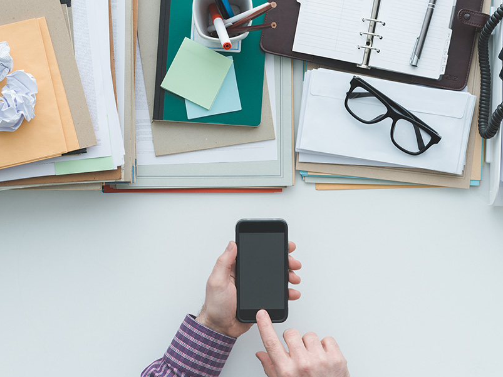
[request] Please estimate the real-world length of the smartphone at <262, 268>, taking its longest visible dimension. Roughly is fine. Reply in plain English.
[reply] Roughly 13 centimetres at its longest.
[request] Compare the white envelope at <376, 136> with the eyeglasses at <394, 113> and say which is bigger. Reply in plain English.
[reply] That's the white envelope.
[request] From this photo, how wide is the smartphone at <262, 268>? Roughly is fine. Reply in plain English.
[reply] Looks like 7 centimetres.
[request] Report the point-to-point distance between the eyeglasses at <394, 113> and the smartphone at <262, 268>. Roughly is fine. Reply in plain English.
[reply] 28 centimetres or so.
